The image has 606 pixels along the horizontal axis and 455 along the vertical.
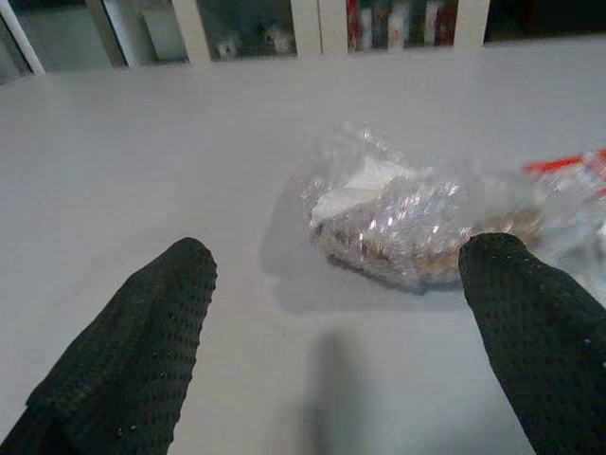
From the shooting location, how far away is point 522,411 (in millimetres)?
72

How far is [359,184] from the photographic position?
0.668 feet

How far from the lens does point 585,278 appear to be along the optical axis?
0.605ft

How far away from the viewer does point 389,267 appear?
0.174m

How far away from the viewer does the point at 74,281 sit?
23.0 cm

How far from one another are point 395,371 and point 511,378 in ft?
0.293

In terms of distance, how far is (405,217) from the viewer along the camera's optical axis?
175 mm

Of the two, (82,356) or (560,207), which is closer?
(82,356)

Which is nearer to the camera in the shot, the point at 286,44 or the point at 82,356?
the point at 82,356

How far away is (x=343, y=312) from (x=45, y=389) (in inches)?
5.70

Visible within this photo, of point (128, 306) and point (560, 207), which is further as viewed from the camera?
point (560, 207)

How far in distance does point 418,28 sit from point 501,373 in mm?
1006

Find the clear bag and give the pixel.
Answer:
(389, 218)

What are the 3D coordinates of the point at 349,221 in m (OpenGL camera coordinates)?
(0.021, 0.004, -0.181)

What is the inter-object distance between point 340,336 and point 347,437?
0.146 ft

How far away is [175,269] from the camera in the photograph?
7.9 cm

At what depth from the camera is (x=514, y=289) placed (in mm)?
75

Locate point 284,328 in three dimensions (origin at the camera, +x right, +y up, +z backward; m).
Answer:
(-0.010, -0.047, -0.184)
